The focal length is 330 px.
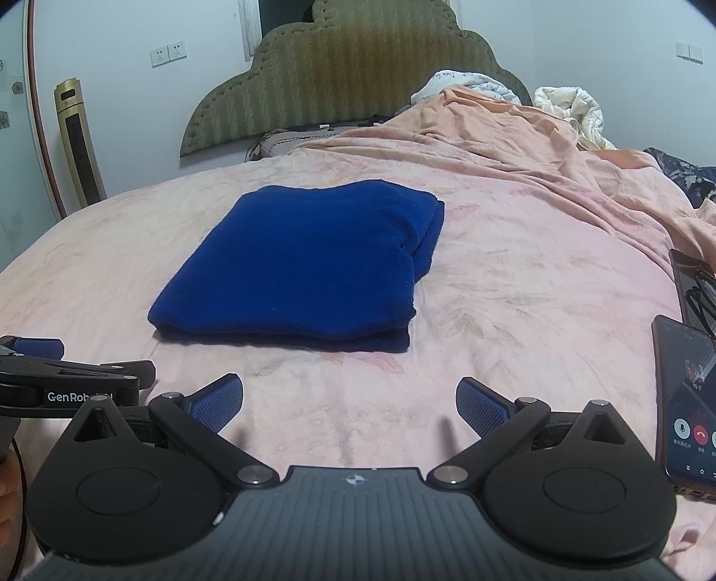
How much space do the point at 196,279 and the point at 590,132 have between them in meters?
0.884

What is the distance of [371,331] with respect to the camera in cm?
20.6

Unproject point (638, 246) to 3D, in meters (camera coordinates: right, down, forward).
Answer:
(0.337, -0.061, 0.287)

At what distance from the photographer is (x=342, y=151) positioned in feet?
2.217

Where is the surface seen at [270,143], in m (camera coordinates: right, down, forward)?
(-0.337, -0.620, 1.206)

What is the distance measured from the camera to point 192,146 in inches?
51.10

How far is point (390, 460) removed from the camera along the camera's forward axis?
0.494 feet

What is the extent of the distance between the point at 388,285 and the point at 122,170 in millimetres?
1640

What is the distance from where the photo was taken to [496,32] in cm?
142.9

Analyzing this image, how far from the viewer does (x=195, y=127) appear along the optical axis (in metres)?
1.257

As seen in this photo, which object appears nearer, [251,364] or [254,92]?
[251,364]

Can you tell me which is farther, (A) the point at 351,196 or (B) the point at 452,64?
(B) the point at 452,64

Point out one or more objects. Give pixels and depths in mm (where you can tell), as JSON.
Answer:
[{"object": "phone", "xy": [687, 416]}, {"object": "folded blue garment", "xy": [309, 264], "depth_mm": 257}, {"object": "green padded headboard", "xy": [354, 76], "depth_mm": 1373}, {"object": "tall gold tower fan", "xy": [79, 148]}, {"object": "rumpled orange blanket", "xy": [515, 134], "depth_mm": 601}]

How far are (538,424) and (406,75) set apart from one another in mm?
1832

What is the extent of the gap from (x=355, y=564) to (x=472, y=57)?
2.143m

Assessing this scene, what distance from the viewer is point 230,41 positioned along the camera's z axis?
1.129 metres

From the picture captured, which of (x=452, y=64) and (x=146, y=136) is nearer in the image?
(x=146, y=136)

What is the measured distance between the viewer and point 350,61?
1.323 metres
